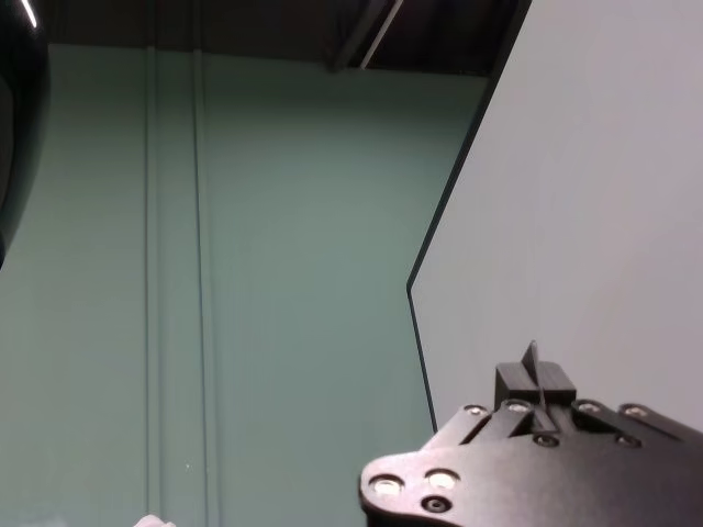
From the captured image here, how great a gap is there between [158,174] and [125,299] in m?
0.361

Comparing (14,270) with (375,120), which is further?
(375,120)

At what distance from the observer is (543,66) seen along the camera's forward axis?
490 millimetres

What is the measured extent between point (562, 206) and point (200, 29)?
5.486 ft

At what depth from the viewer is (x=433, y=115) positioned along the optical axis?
81.14 inches

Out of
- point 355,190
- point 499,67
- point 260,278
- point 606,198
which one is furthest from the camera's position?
point 355,190

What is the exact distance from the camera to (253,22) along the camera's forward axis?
6.247 feet

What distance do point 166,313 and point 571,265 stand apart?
1.265m

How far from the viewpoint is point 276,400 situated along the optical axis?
154.7 cm

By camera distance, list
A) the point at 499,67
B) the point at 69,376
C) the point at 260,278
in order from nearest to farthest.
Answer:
the point at 499,67, the point at 69,376, the point at 260,278

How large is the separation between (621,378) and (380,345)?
126.7 centimetres

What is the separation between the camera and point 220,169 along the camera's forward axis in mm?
1786

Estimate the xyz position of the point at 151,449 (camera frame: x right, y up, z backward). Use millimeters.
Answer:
(-450, -379, -1434)

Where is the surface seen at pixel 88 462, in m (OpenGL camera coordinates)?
(-0.567, -0.395, -1.394)

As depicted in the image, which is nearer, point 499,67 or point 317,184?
point 499,67

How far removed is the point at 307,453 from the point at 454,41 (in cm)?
132.7

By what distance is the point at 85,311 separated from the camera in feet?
5.019

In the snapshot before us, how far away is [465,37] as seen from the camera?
2.072 metres

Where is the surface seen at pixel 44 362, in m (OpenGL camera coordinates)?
(-0.690, -0.196, -1.460)

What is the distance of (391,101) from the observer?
204.4 cm

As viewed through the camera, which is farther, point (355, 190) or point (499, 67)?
point (355, 190)

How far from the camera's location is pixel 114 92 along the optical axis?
181.3cm

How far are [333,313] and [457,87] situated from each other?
91.8 centimetres
